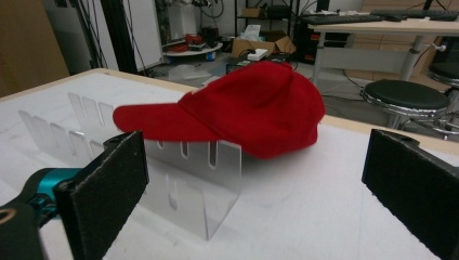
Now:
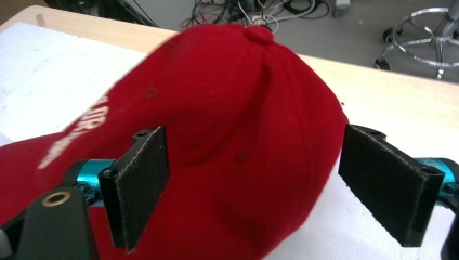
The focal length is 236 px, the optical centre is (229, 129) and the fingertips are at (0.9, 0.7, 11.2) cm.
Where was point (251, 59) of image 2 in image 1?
[285, 70]
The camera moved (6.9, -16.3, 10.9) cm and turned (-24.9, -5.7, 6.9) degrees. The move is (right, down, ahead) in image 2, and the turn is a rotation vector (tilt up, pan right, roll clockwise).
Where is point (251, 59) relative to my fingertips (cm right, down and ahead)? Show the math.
Same point in image 1: (285, 70)
Lens distortion: small
With the camera's turn undone = (285, 70) rotated by (24.9, 5.7, -6.9) degrees = (312, -77)
Shift in y = -77 - 59 = -136 px
Pixels from centre = -77 - 129 = -206 px
Depth = (focal length · move down - pixels from centre · move ahead) / shift = (236 · (-16.3) - (-206) · 10.9) / (-136) = (-3846.8 - (-2245.4)) / (-136) = -1601.4 / (-136) = 11.8 cm
Right of the camera = (x - centre x) · depth / focal length = (251 - 229) · 11.8 / 236 = 1.1 cm
Down from the camera = (y - centre y) · depth / focal length = (59 - 129) · 11.8 / 236 = -3.5 cm
From the fingertips = (right, down, depth) - fingertips = (1.1, -3.5, 11.8) - (0.9, 0.7, 11.2) = (0.2, -4.2, 0.6) cm
Would closing now pinch that exact spot? no
